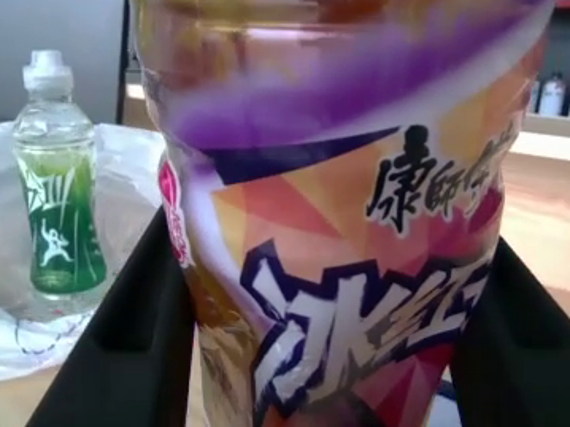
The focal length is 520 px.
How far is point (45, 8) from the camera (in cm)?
78.2
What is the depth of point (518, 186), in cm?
57.2
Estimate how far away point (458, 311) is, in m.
0.09
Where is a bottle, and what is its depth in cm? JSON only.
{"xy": [53, 127], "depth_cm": 45.6}
